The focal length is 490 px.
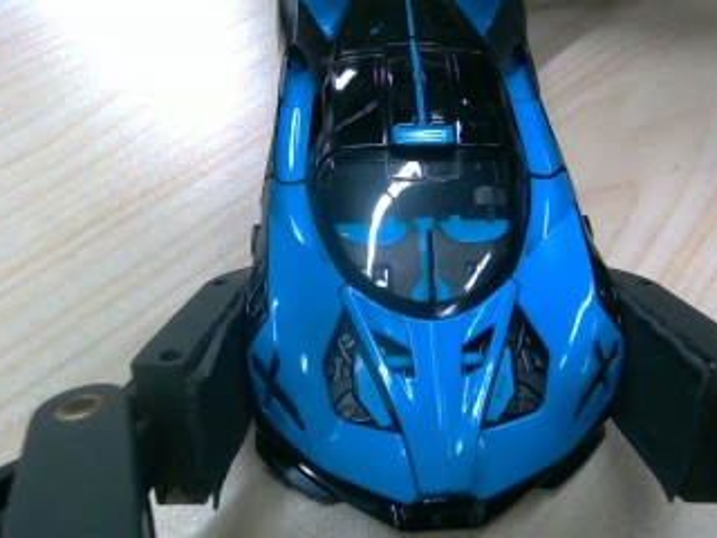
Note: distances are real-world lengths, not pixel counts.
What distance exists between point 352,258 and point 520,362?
0.104ft

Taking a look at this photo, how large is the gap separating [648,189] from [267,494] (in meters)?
0.122

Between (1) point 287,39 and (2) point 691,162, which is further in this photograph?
(2) point 691,162

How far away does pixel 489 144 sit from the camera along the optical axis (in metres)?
0.086

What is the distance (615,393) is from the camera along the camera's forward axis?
0.078m

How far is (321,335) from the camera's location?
76 mm

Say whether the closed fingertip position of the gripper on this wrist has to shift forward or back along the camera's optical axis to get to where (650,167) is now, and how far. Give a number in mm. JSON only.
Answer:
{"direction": "forward", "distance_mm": 20}

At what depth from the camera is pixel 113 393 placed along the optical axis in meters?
0.064

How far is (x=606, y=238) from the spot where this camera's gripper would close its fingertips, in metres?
0.052

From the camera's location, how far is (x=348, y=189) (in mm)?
85

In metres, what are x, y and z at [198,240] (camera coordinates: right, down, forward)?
(-0.040, -0.007, 0.125)

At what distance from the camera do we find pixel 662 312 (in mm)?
72

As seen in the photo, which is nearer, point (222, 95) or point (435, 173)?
point (435, 173)

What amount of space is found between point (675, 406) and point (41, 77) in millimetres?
189

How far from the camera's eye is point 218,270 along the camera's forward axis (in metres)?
0.121

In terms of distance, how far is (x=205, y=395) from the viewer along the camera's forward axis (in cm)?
6.6

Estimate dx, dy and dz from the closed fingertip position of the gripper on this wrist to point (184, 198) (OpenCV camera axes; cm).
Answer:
(-6.1, -2.6, 1.9)

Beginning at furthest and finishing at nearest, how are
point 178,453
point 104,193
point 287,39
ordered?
point 104,193 → point 287,39 → point 178,453

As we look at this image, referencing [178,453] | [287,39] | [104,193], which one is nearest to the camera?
[178,453]

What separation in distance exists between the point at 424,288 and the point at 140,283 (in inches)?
2.96

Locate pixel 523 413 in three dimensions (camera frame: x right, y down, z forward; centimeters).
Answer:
(2.5, 2.2, 7.3)

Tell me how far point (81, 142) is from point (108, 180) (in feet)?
0.060

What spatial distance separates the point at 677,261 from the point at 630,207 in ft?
0.060

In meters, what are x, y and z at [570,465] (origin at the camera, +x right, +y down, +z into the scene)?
(0.034, 0.031, 0.075)

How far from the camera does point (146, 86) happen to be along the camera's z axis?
154 mm

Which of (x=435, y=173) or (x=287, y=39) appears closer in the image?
(x=435, y=173)

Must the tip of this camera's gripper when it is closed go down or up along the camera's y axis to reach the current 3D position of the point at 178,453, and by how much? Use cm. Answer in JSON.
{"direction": "down", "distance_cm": 1.7}
